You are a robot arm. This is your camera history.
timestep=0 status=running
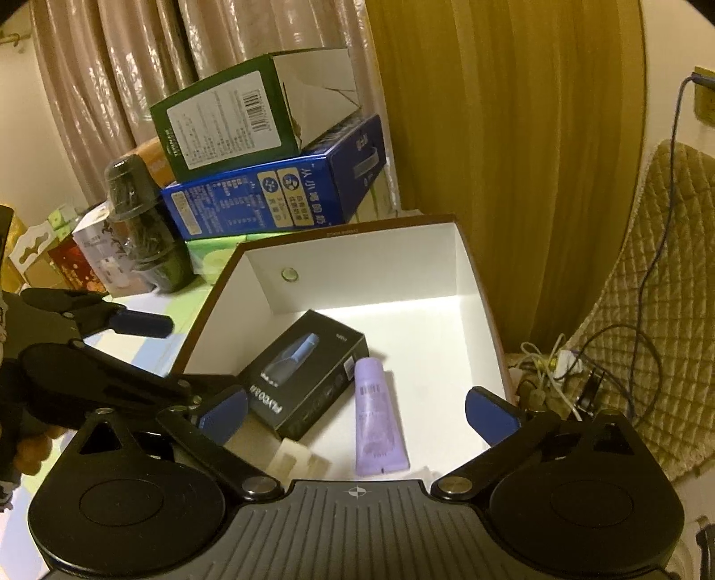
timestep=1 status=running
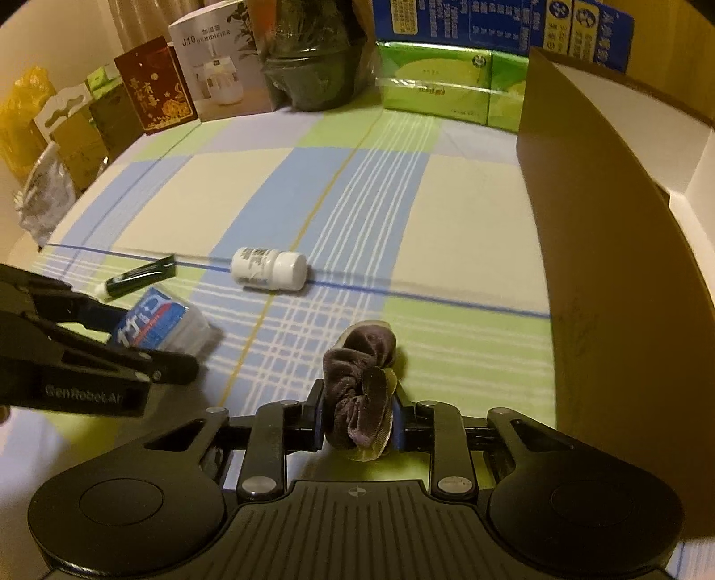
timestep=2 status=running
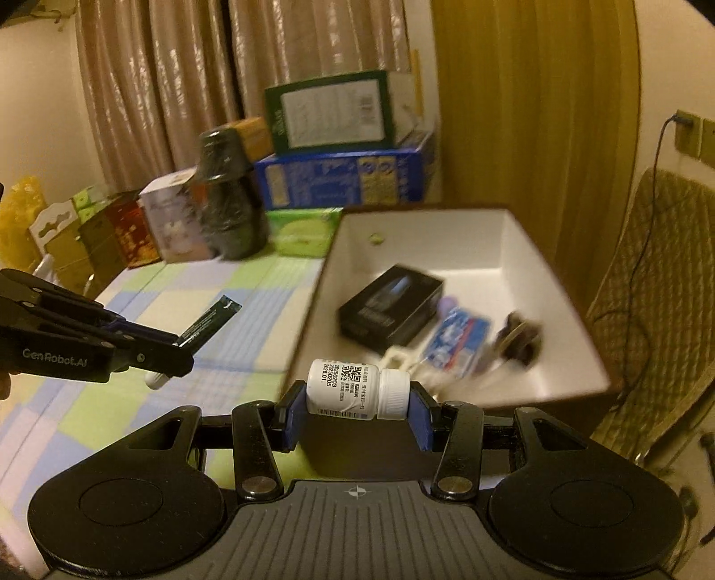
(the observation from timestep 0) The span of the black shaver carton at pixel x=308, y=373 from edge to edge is 8.9 centimeters.
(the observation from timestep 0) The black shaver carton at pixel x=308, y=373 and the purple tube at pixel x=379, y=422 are 7.9 centimeters apart.
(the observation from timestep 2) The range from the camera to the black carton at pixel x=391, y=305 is 40.0 centimeters.
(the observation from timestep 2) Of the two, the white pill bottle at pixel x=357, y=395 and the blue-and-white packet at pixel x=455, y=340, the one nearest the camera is the white pill bottle.
